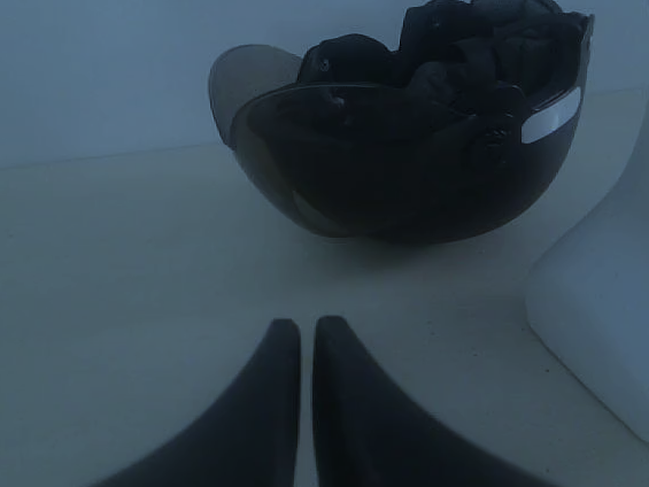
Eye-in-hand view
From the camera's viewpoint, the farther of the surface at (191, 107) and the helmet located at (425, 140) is the surface at (191, 107).
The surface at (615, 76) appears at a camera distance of 734mm.
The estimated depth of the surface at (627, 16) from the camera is 686mm.
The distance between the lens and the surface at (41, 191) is 600mm.
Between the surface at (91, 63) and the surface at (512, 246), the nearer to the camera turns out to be the surface at (512, 246).
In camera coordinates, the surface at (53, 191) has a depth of 599mm.
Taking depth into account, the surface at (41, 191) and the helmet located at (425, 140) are 453mm apart.
